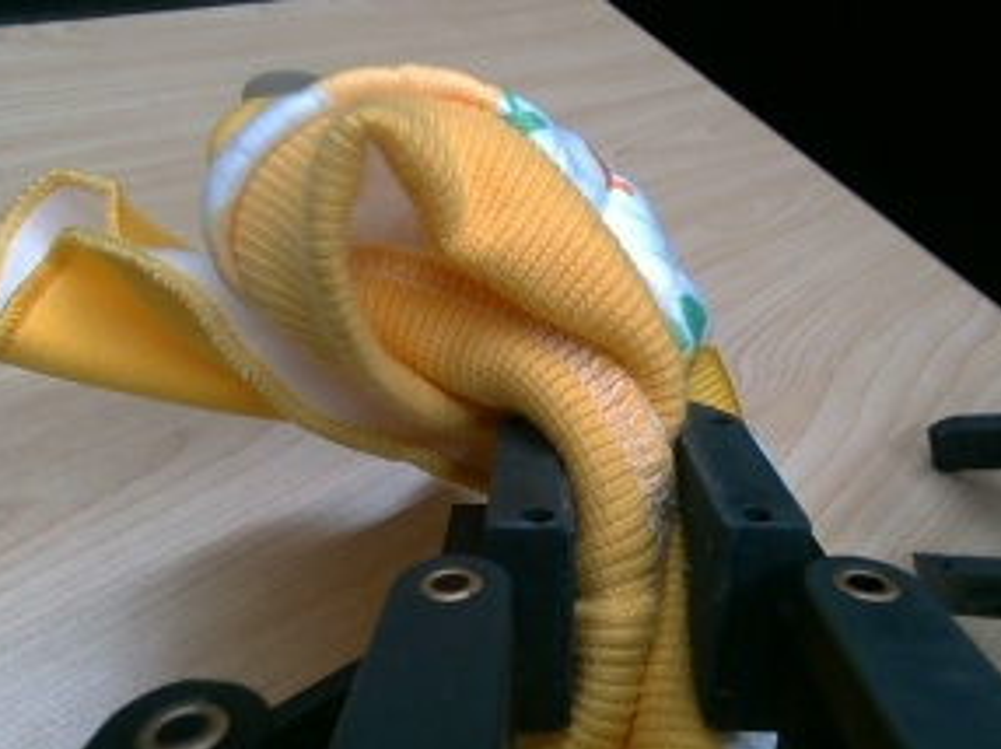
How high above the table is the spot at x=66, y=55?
0.000 m
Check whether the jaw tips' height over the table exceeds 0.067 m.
Yes
